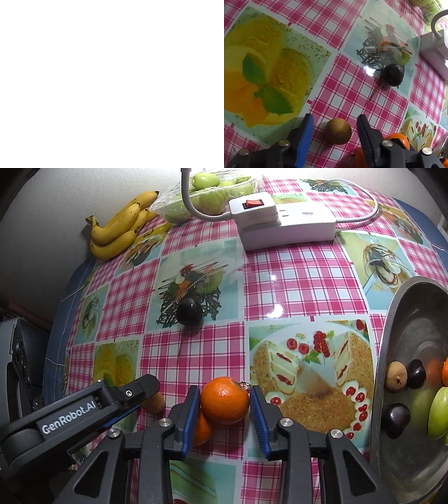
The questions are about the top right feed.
Q: Verify: width of the small brown fruit at pixel (338, 131) > 6.2 centimeters?
A: nope
